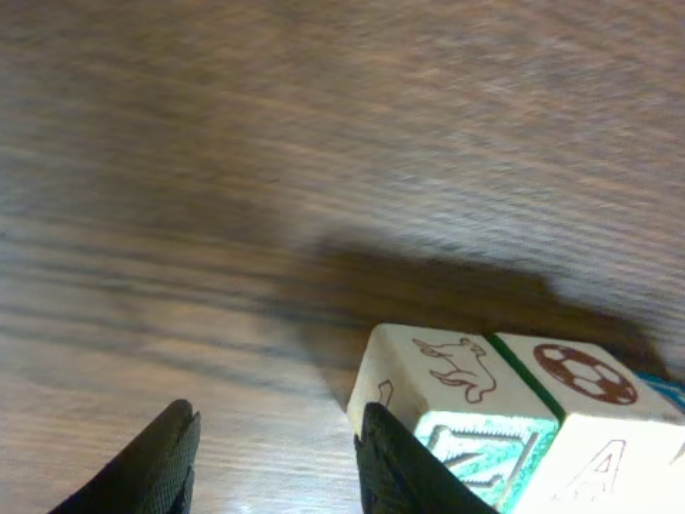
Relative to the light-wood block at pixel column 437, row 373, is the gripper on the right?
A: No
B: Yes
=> A
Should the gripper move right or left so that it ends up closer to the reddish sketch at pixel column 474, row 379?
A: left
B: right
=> B
